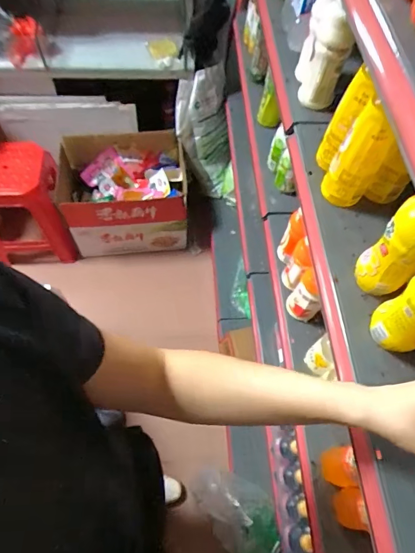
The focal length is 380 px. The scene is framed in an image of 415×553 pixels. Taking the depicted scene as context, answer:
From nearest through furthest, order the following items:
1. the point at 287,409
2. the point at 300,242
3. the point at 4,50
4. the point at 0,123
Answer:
1. the point at 287,409
2. the point at 300,242
3. the point at 4,50
4. the point at 0,123

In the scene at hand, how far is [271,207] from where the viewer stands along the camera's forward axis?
42.40 inches

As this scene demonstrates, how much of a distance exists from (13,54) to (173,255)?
3.559ft

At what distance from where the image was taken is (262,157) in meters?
1.107

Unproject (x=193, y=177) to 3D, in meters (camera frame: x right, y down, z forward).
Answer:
(-0.071, -0.508, 1.966)

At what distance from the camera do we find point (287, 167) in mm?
955

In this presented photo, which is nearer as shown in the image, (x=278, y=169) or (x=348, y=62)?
(x=348, y=62)

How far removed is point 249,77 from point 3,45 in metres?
1.011

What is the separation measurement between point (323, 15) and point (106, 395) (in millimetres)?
704

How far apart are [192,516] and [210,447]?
9.45 inches

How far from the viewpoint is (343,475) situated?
0.677m

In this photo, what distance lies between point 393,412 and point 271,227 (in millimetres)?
685

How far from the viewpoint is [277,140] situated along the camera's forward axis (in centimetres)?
94.5

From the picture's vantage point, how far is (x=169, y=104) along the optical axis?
179.0 cm

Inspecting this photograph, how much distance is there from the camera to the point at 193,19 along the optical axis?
1.536m

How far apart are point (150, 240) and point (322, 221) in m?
1.281

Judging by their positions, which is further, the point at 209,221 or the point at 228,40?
the point at 209,221

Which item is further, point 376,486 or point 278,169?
point 278,169

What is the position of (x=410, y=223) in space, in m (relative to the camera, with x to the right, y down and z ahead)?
(0.233, -0.061, 0.439)

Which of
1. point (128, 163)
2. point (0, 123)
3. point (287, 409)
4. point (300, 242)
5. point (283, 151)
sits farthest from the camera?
point (128, 163)

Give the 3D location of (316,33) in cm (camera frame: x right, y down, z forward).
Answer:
(20.0, -44.6, 70.1)

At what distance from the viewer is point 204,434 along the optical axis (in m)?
1.531

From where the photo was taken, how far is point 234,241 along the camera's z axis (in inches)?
76.80
